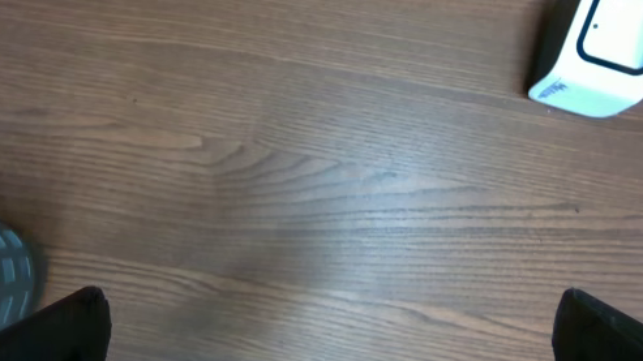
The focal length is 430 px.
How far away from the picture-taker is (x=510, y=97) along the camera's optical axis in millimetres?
422

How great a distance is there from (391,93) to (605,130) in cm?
22.5

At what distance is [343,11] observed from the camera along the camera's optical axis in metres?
0.420

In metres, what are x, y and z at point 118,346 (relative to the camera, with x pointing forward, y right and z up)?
(0.382, -0.181, -0.147)

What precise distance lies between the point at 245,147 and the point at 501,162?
251mm

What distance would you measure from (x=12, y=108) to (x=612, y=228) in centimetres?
59.1

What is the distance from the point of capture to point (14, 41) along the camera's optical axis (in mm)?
399

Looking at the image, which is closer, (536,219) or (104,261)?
(104,261)

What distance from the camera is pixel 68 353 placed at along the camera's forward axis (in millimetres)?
82

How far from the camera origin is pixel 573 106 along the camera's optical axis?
409 mm

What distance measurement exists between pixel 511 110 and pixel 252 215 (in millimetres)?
278

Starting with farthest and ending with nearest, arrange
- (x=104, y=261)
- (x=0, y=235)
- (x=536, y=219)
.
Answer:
1. (x=536, y=219)
2. (x=104, y=261)
3. (x=0, y=235)

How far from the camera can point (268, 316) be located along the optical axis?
1.287 feet

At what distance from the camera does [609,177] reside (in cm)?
42.2

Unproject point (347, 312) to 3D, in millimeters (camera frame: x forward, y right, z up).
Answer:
(396, 24, -121)

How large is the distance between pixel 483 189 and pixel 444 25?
17.1 centimetres

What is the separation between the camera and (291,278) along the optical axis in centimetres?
39.6

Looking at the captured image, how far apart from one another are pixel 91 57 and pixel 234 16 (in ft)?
0.464

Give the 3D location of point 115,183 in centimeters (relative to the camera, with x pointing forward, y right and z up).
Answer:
(39.3, -19.0, -0.2)

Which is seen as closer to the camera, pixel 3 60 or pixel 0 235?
pixel 0 235

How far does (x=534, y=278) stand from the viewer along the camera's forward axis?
1.342 feet

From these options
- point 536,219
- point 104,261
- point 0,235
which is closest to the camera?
point 0,235
